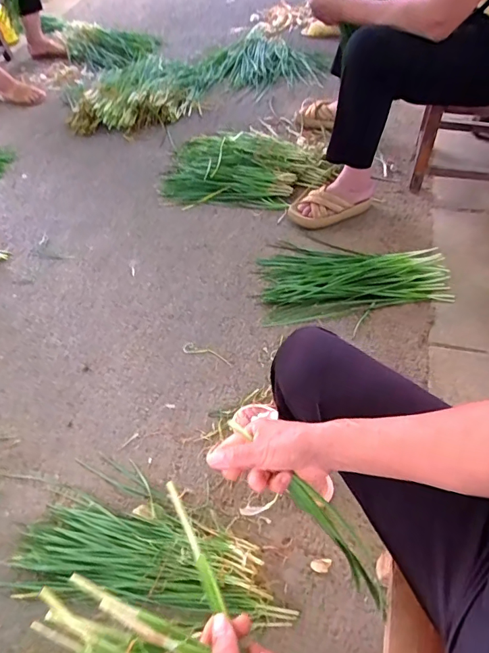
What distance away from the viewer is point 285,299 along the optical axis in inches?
42.68

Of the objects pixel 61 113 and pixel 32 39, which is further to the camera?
pixel 32 39

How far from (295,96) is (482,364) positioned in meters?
1.316

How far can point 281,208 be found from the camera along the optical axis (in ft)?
4.329

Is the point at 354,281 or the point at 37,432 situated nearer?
the point at 37,432

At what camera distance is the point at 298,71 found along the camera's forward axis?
1884mm

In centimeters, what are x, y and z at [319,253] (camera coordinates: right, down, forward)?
(20.2, -19.8, 117.8)

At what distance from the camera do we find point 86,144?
1575 millimetres

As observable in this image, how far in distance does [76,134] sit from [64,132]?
0.158 ft

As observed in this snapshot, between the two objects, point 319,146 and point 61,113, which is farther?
point 61,113

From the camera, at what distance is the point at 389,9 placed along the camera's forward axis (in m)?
1.044

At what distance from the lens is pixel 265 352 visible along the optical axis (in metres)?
1.009

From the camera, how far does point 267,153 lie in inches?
55.03

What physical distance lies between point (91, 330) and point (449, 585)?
92.0 cm

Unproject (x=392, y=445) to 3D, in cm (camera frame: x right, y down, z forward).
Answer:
(13.5, 10.9, 39.7)

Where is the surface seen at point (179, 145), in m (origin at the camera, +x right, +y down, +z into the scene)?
(-0.234, -0.654, 1.579)

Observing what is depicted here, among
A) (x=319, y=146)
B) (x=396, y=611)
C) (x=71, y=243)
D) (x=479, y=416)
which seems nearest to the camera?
(x=479, y=416)

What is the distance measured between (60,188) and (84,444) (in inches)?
36.02

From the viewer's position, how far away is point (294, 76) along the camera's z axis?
185.2 cm

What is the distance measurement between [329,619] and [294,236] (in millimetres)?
895

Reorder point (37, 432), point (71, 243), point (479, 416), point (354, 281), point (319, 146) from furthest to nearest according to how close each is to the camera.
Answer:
point (319, 146) > point (71, 243) > point (354, 281) > point (37, 432) > point (479, 416)

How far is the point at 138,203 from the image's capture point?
4.523 feet

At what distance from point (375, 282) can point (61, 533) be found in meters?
0.870
